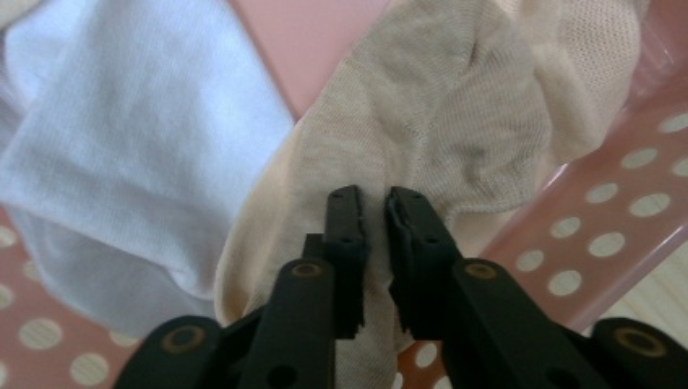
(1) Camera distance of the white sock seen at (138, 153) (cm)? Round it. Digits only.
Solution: 10
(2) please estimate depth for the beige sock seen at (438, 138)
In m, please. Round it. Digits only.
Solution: 0.09
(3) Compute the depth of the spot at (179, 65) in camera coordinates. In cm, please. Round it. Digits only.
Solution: 10
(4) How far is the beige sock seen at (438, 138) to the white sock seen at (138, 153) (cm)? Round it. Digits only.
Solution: 8
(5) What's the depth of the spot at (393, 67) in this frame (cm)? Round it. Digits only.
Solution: 9
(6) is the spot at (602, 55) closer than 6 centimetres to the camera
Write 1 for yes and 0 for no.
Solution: 0
